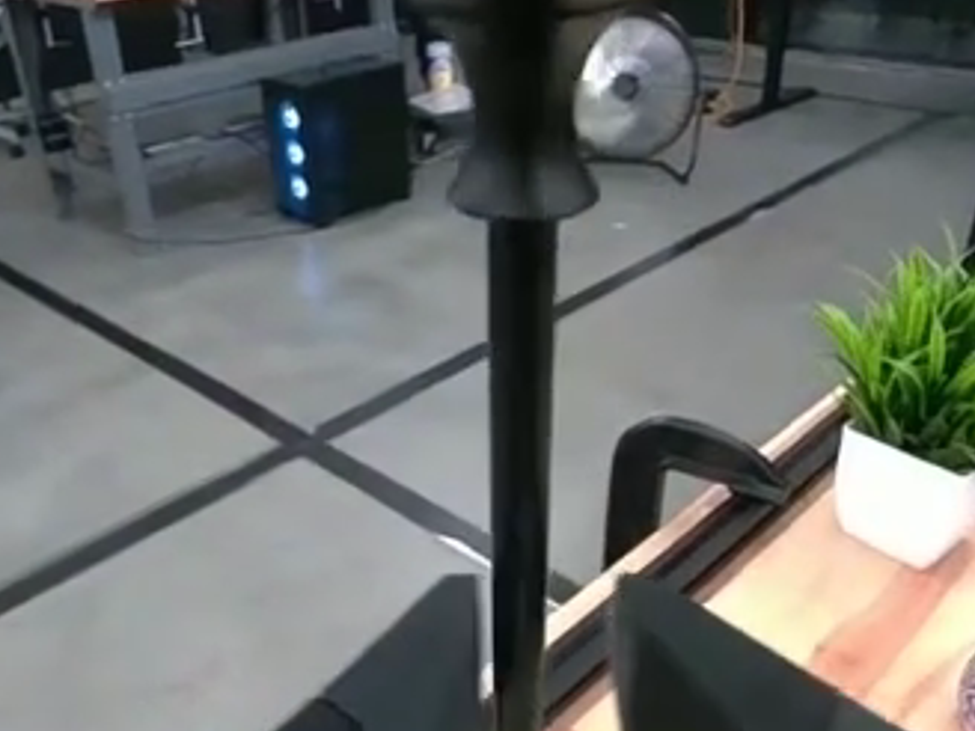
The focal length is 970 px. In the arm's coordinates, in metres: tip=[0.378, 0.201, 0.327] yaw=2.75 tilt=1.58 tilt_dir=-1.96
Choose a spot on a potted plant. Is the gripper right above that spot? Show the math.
Potted plant: pixel (949, 405)
Where the gripper would land: (548, 726)
Offset right in the image ≈ 0.220 m
Offset up in the image ≈ 0.344 m
Image right, in the arm's axes = (cos(yaw), sin(yaw)) = (cos(2.75), sin(2.75)) = (-0.924, 0.382)
Image up, in the arm's axes = (-sin(yaw), cos(yaw)) = (-0.382, -0.924)
Move = offset right * image right + offset up * image up = 0.220 * (-0.924, 0.382) + 0.344 * (-0.382, -0.924) = (-0.335, -0.234) m
Target = tip + move = (0.378, 0.201) + (-0.335, -0.234) = (0.043, -0.033) m
Length of the move = sqrt((-0.335)^2 + (-0.234)^2) = 0.409 m
Lined up (within 0.02 m)? 0.409 >= 0.02, so no
